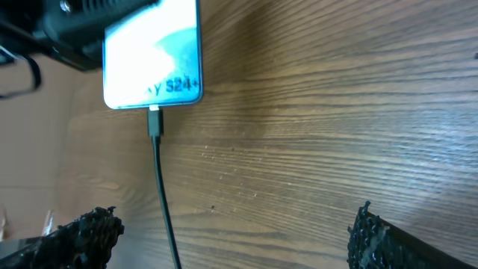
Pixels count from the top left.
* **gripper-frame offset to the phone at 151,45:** 6.3 centimeters left, then 5.7 centimeters up, then 11.6 centimeters forward
